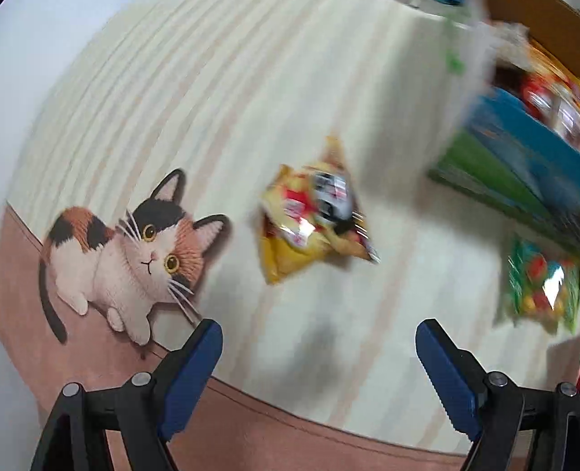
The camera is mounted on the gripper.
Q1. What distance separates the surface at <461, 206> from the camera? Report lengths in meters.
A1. 0.20

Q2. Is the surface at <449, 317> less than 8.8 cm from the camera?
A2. nope

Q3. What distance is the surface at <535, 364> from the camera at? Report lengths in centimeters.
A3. 17

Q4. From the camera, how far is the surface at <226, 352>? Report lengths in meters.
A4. 0.21

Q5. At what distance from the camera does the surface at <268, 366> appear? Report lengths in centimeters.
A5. 21

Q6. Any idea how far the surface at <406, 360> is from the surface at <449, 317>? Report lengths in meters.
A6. 0.05

